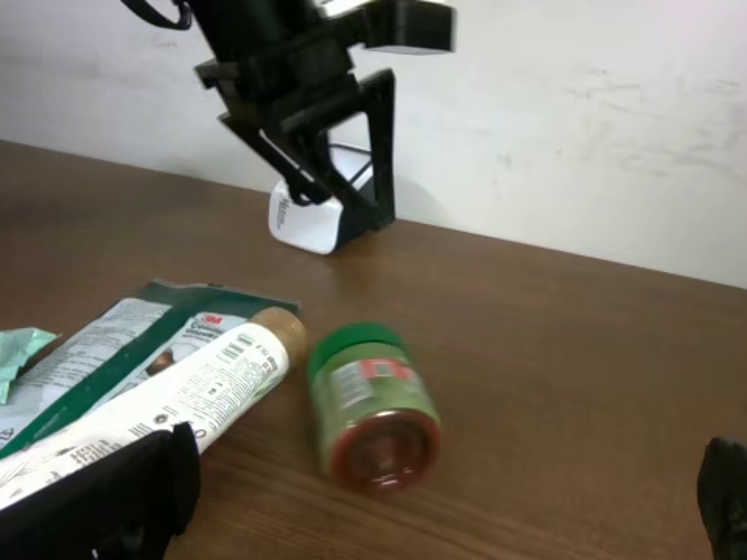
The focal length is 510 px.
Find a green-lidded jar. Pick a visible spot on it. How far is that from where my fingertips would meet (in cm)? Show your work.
Where the fingertips would meet: at (434, 463), depth ≈ 9.5 cm
Green-lidded jar: at (372, 406), depth ≈ 25.8 cm
Forward = object depth − fingertip depth = 25.8 − 9.5 = 16.3 cm
Right of the fingertips ≈ -3.2 cm
Down from the fingertips ≈ 3.1 cm
Straight-line distance = √(forward² + right² + down²) = √(16.3² + (-3.2)² + 3.1²) = 16.9 cm
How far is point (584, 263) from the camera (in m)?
0.59
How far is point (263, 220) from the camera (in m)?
0.61
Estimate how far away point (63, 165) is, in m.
0.71
